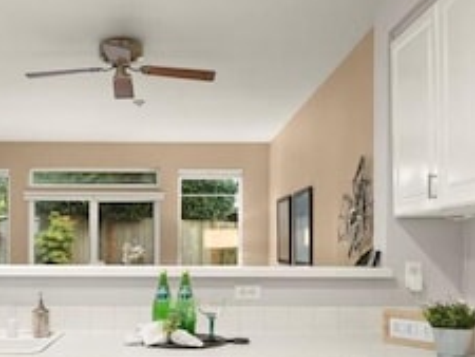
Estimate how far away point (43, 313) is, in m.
2.779
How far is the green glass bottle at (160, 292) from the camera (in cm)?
272.3
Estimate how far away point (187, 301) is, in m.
2.648
